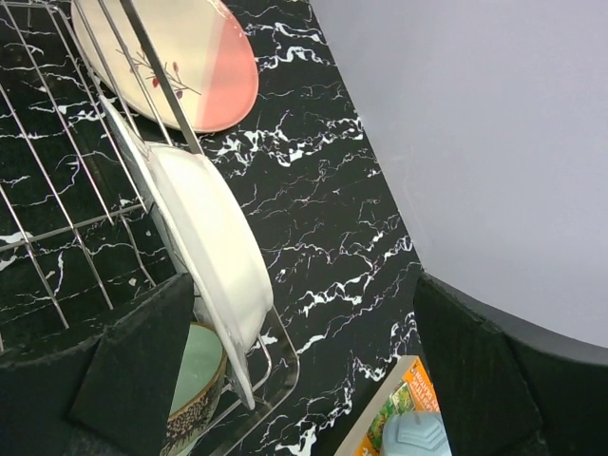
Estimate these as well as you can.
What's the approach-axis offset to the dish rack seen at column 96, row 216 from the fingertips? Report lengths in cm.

14.5 cm.

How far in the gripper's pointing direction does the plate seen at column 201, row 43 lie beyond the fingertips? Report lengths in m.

0.380 m.

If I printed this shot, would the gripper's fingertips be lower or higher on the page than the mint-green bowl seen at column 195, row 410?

Higher.

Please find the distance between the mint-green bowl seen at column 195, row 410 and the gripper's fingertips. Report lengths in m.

0.127 m.

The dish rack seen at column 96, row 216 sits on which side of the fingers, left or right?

Left.

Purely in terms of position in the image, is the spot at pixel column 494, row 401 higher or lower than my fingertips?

Lower.

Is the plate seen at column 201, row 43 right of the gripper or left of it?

Left.

